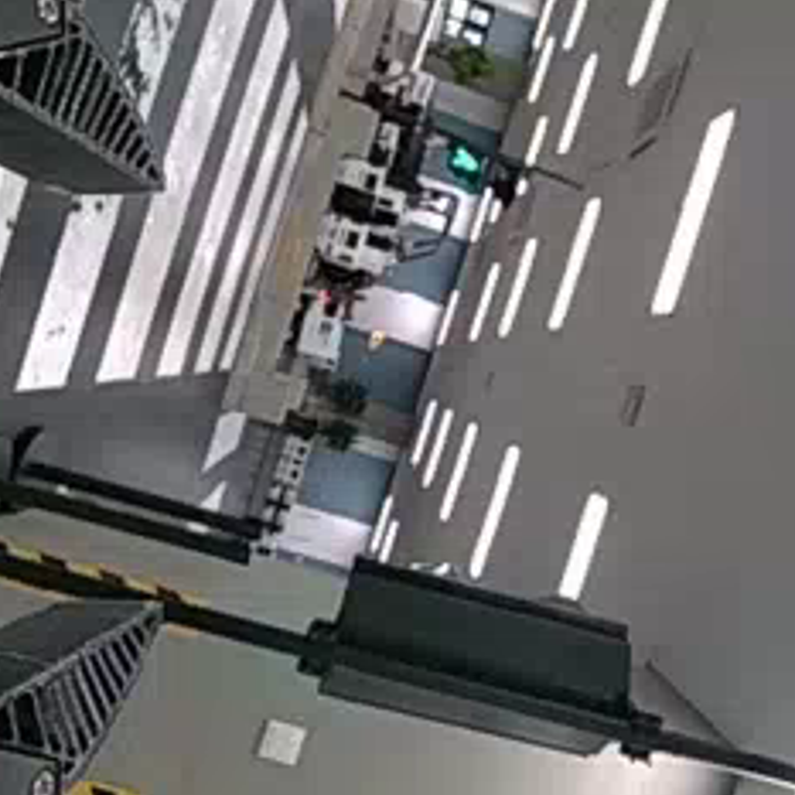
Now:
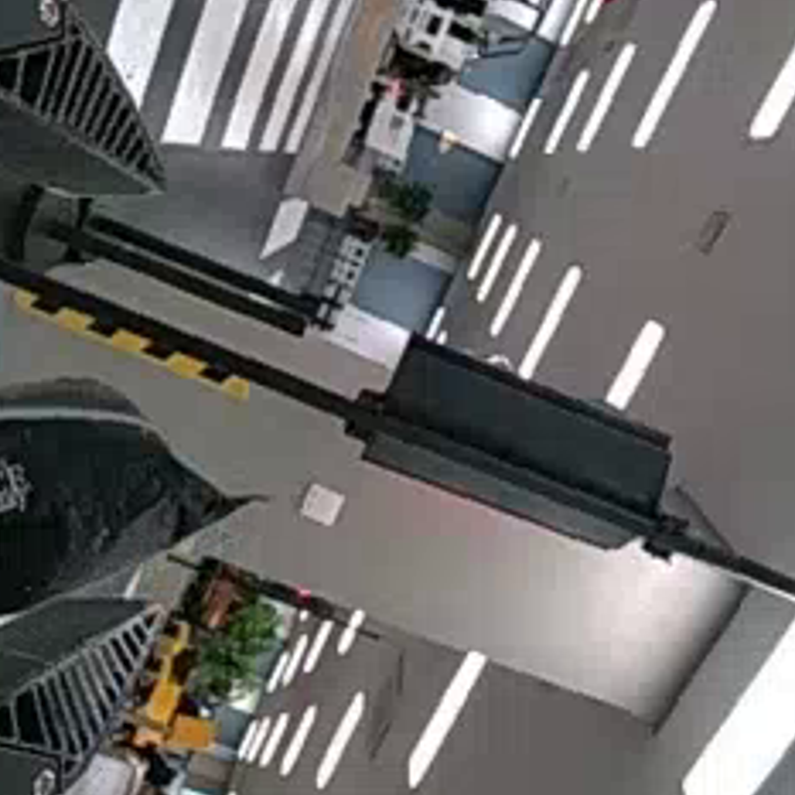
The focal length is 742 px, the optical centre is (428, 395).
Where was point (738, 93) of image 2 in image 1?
[636, 275]
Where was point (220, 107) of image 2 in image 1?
[153, 343]
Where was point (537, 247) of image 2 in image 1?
[474, 430]
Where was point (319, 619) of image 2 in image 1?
out of view
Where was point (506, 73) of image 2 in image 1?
[425, 271]
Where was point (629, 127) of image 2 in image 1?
[543, 312]
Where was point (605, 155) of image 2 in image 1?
[523, 339]
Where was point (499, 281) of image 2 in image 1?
[442, 466]
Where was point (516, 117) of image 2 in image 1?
[439, 309]
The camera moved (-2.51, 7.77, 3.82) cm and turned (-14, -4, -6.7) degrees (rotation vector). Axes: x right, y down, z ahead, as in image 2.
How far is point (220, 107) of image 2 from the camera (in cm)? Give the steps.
Same point in image 1: (153, 343)
Lens distortion: small
Without the rotation = (153, 343) rotated by (14, 4, 6.7) degrees = (217, 127)
Shift in y = 127 - 107 = 20 px
Pixels from centre = 127 - 395 = -268 px
Depth = (focal length * move down - pixels from centre * move ahead) / shift = (742 * 7.77 - (-268) * 3.82) / 20 = (5765.34 - (-1023.76)) / 20 = 6789.1 / 20 = 339.5 cm
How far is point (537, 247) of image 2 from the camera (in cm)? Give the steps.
Same point in image 1: (474, 430)
Lens distortion: small
Without the rotation = (474, 430) rotated by (14, 4, 6.7) degrees = (534, 255)
Shift in y = 255 - 247 = 8 px, too small to triangulate
Depth by eye ≈ 806.5 cm
